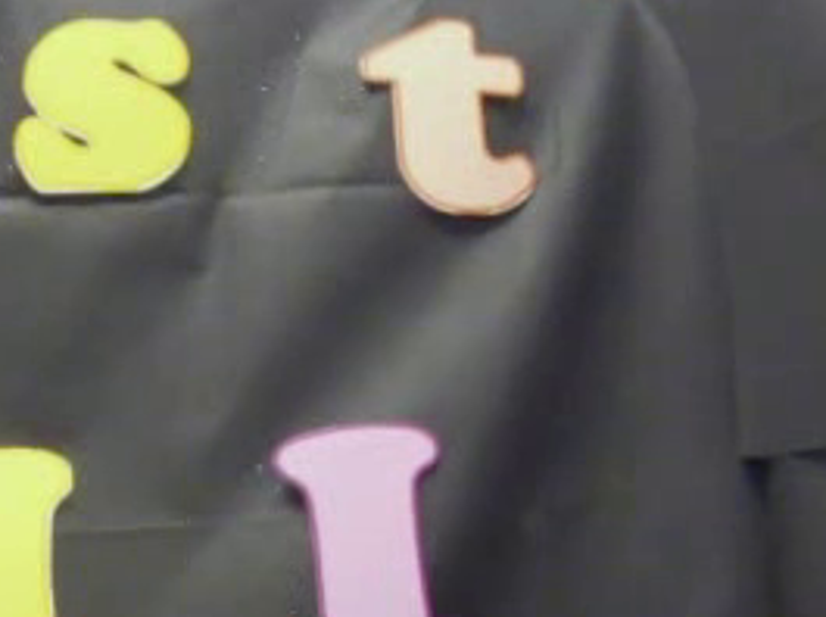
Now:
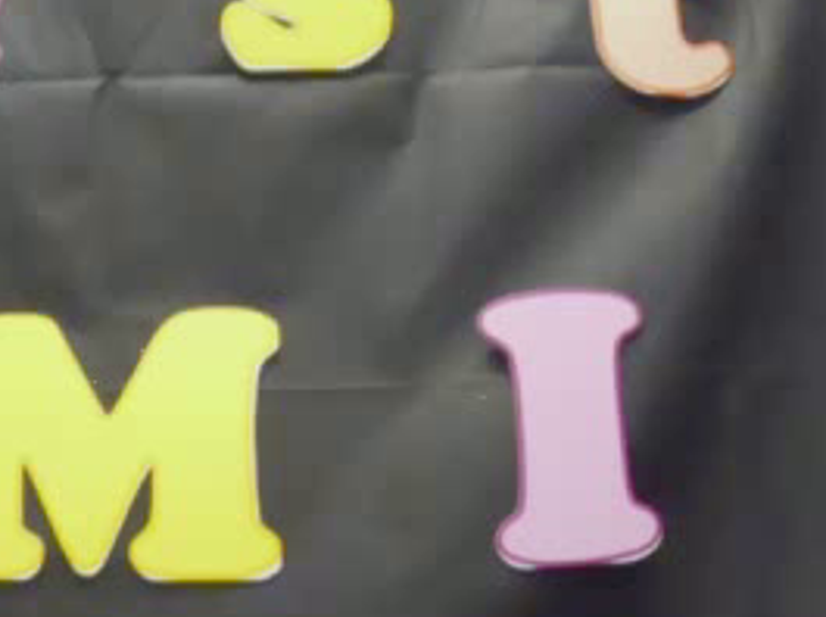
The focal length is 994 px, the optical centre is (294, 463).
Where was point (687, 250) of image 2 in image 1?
[487, 375]
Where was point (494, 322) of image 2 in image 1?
[289, 460]
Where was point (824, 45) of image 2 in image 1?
[632, 153]
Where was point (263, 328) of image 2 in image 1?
[55, 469]
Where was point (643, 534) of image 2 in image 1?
out of view
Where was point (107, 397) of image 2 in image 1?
out of view
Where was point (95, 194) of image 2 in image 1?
out of view
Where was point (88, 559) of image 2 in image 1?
out of view
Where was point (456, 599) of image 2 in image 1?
out of view
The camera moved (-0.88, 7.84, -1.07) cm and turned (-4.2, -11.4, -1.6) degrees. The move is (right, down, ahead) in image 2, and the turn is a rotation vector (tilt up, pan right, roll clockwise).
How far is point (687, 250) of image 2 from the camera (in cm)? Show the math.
In image 1: (487, 375)
Lens distortion: too large to triangulate
Depth by eye ≈ 90.9 cm
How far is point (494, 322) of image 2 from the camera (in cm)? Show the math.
In image 1: (289, 460)
Lens distortion: too large to triangulate
Depth by eye ≈ 93.7 cm
